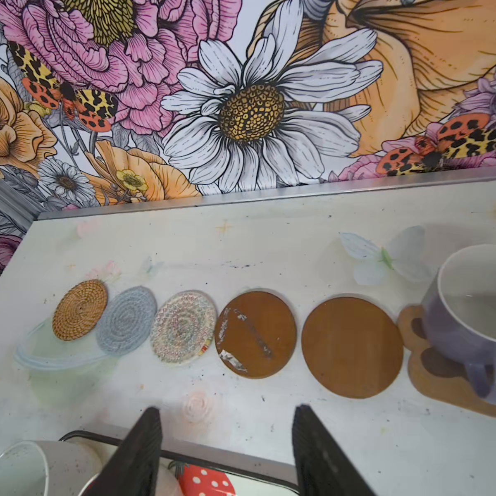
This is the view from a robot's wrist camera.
Along where the gripper points, the separation between its tips and the round pale blue-grey woven coaster near (123,329) is 11.4 inches.
The gripper is lined up with the white cup near (59,463) once it moves 6.7 inches left and 8.4 inches down.
Depth-wise, along the approach, the white cup near (59,463) lies in front of the fingers by 4.3 inches.
Straight-line range from the fingertips to the scratched round brown disc coaster near (255,326): 11.1 inches.
The lateral offset of the round pale blue-grey woven coaster near (123,329) from the gripper fingertips is 6.3 inches left.
